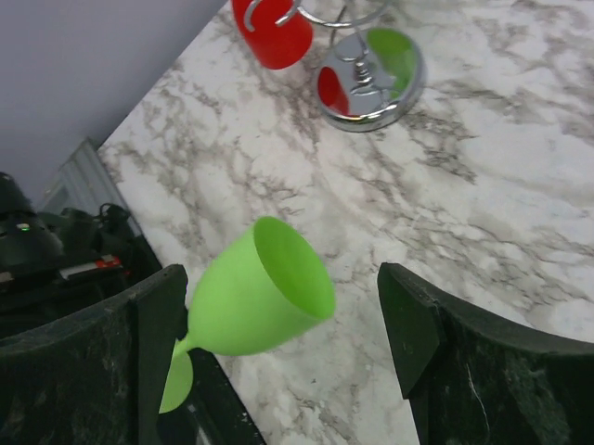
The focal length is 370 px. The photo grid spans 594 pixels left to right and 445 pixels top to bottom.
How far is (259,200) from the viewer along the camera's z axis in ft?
1.68

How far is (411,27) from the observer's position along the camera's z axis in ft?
1.59

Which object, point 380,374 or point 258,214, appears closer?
point 380,374

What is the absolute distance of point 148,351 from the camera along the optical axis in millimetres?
108

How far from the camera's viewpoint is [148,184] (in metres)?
0.61

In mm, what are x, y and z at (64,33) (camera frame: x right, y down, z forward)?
(-375, -305, 578)

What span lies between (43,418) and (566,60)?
0.52 meters

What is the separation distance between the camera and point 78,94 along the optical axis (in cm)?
65.0

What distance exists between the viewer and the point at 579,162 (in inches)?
14.30

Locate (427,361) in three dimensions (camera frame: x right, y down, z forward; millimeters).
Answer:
(34, 36, 96)

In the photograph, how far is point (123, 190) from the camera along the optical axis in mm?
636

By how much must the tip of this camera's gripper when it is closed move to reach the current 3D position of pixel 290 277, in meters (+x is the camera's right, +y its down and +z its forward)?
(0.000, 0.021, 0.122)

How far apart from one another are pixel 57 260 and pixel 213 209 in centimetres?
27.8

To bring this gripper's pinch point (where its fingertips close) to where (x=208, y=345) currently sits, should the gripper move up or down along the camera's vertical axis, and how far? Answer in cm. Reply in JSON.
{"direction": "down", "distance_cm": 6.8}

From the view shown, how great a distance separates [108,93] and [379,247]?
58.6 centimetres

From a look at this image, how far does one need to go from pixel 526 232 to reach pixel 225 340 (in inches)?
12.33

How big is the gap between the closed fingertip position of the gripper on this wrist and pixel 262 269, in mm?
69

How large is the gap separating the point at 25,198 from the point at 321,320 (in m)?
0.27

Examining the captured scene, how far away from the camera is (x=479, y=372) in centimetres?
6.9

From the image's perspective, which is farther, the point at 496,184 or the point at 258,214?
the point at 258,214

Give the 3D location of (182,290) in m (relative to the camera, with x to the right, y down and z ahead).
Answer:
(-0.045, 0.025, 0.140)

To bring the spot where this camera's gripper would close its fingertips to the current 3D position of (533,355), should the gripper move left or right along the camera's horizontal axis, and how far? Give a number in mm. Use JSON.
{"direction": "right", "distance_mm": 42}

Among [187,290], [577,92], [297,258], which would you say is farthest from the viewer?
[187,290]

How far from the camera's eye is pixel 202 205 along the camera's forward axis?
55.1cm

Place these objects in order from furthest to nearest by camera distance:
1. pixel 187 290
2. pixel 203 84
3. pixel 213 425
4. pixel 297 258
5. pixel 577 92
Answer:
pixel 203 84
pixel 187 290
pixel 213 425
pixel 577 92
pixel 297 258

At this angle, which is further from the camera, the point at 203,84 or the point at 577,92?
the point at 203,84

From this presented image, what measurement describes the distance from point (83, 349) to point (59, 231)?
0.45m
